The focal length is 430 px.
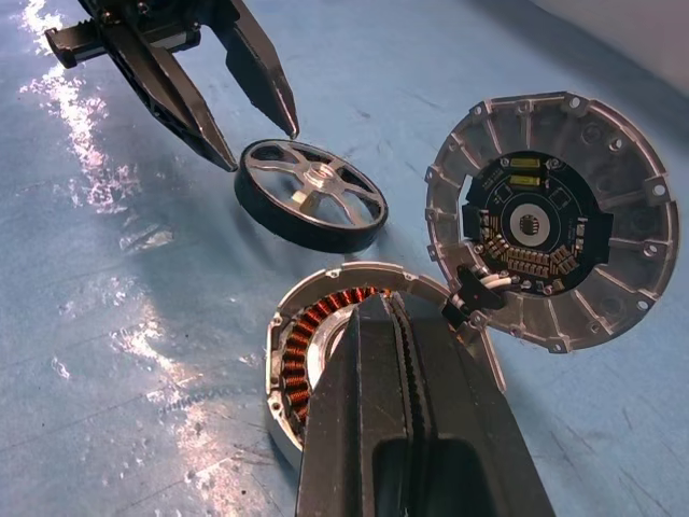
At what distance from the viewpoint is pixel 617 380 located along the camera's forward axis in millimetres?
213

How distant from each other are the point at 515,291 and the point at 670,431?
0.120m

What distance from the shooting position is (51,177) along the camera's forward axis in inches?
9.16

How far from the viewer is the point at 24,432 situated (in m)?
0.156

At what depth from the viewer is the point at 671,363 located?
22.6 centimetres

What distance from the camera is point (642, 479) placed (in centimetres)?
18.5

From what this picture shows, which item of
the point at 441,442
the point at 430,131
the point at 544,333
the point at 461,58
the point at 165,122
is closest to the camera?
the point at 441,442

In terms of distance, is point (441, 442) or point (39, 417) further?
point (39, 417)

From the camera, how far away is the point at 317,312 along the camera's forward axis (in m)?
0.178

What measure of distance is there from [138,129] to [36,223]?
3.45 inches

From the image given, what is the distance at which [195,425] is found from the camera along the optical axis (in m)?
0.166

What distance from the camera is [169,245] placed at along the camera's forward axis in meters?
0.216

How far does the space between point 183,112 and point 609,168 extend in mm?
153

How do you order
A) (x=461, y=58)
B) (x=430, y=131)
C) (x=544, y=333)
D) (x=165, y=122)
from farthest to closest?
(x=461, y=58), (x=430, y=131), (x=165, y=122), (x=544, y=333)

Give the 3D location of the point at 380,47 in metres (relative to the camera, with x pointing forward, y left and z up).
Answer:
(0.414, -0.042, 0.207)

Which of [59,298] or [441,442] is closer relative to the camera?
[441,442]

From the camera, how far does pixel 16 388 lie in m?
0.165

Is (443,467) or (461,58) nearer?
(443,467)

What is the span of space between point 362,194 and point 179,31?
118 mm

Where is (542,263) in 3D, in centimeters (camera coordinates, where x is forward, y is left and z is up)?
(15.2, -7.3, -0.1)

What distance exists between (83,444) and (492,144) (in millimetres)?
185

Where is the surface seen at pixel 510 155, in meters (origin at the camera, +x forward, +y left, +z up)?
(0.149, -0.061, 0.037)

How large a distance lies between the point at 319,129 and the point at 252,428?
214 millimetres
